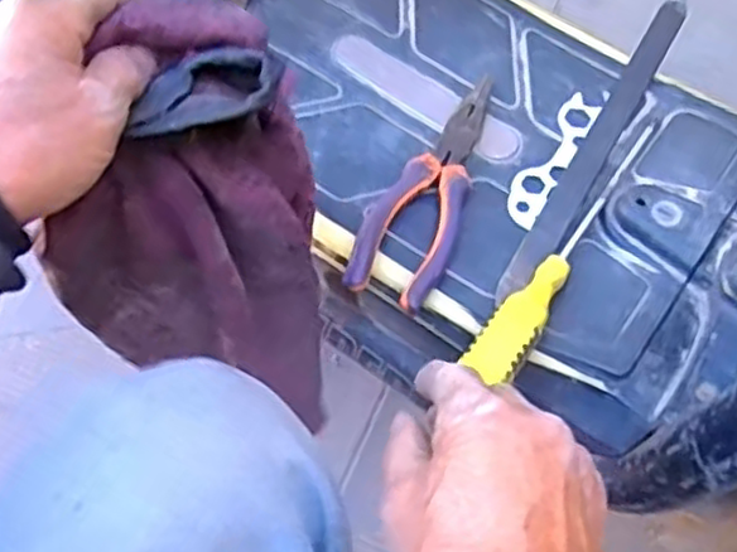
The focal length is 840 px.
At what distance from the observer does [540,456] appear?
291 mm

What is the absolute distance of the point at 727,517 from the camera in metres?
0.56

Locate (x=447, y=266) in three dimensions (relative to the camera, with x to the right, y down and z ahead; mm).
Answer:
(48, -6, 508)

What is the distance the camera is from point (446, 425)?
303mm

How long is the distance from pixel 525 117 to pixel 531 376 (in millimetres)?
187

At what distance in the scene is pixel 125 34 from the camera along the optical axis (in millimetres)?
361

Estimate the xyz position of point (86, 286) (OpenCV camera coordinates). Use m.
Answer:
(-0.145, 0.005, 0.441)

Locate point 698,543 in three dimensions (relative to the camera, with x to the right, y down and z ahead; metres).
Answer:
(0.221, 0.180, 0.554)

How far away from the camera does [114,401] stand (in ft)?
1.09

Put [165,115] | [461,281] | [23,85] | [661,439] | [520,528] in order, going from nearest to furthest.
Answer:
[520,528] → [23,85] → [165,115] → [661,439] → [461,281]

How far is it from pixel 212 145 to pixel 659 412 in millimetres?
274

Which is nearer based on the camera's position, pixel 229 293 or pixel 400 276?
pixel 229 293

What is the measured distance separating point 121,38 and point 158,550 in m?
0.21

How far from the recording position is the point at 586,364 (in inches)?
18.51

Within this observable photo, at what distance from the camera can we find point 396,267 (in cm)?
51.0

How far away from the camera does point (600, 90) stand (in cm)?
57.5

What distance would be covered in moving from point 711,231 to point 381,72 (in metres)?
0.24

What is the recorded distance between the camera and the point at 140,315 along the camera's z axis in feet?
1.53

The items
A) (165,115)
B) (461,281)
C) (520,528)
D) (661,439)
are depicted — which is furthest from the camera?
(461,281)

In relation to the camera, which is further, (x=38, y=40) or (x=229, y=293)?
(x=229, y=293)

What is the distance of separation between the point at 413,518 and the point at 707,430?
0.536 feet

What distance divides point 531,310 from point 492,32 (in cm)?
23.4

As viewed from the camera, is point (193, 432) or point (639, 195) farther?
point (639, 195)
